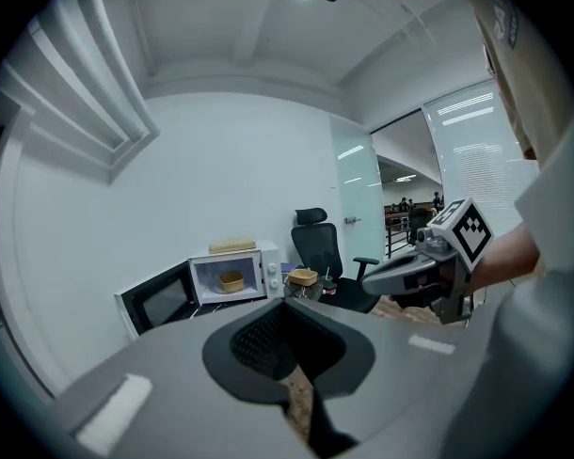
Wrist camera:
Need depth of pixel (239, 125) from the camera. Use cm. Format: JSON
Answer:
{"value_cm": 115}
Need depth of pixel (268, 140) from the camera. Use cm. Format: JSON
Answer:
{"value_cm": 127}
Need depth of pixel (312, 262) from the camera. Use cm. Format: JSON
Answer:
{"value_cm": 123}
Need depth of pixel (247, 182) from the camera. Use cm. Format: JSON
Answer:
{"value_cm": 120}
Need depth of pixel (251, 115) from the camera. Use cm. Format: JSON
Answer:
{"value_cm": 120}
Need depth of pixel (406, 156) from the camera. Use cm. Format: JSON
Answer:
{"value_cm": 287}
